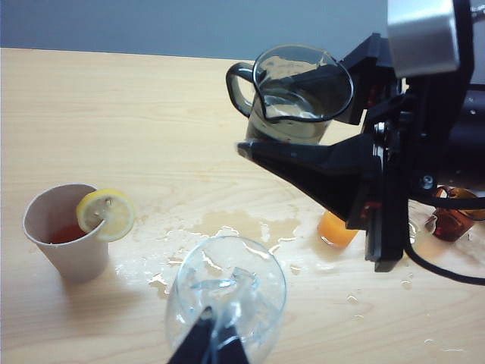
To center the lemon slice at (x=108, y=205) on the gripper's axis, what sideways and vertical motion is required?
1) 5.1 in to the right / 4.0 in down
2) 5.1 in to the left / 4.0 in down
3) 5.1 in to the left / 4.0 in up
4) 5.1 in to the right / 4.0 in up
2
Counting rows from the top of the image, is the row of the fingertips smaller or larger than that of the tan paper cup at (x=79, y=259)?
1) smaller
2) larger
2
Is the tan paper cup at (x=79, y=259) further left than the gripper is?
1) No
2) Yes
2
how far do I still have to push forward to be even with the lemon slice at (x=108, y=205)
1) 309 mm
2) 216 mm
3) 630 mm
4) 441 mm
2
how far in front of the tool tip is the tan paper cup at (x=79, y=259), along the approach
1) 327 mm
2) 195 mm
2
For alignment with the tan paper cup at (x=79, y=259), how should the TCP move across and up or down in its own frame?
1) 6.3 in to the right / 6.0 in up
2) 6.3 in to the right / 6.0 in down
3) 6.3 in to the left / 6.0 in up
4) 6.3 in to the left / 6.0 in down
4
